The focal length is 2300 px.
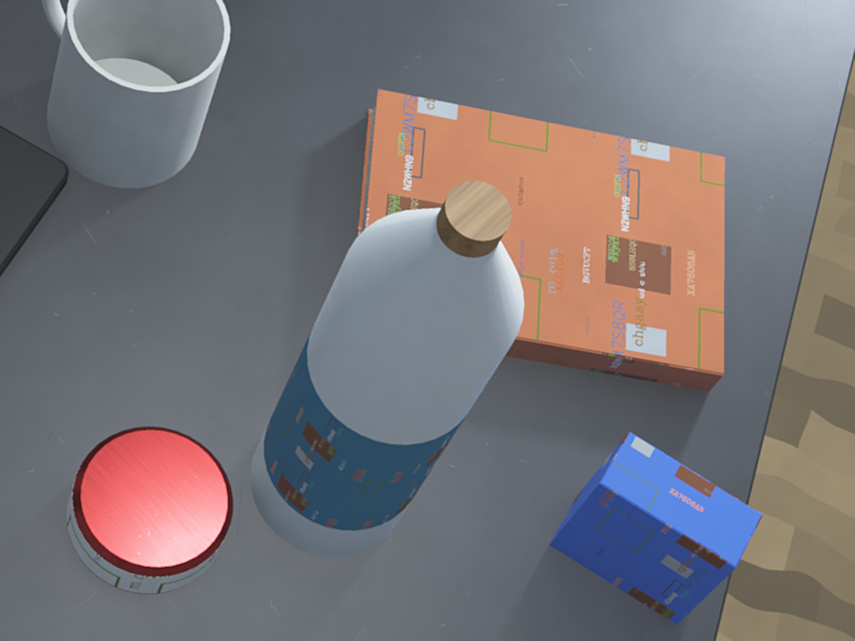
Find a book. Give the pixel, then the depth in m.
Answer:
(575, 231), 1.358 m

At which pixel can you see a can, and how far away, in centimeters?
[149,510], 120.1 centimeters

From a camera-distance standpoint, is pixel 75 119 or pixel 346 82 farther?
pixel 346 82

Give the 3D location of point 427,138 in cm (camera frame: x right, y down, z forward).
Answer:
(0.0, -10.8, 136.2)

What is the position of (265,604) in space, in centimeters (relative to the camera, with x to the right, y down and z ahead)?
(-8.7, 15.2, 123.1)

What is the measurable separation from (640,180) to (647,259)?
0.05 metres

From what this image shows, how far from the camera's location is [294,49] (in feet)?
4.58

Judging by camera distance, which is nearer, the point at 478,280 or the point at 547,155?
the point at 478,280

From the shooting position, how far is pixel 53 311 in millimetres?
1277

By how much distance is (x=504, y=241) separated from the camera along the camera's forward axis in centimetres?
134.3

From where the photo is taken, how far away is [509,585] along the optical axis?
1271 millimetres

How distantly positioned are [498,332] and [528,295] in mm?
278

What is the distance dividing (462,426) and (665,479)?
14.0 centimetres

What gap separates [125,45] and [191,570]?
1.084 ft

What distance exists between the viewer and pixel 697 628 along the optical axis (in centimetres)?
128.9

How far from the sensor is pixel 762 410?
1363mm

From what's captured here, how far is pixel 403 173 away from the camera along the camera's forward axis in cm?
134.7

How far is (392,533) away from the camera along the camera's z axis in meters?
1.27

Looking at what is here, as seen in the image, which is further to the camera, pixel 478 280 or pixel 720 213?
pixel 720 213
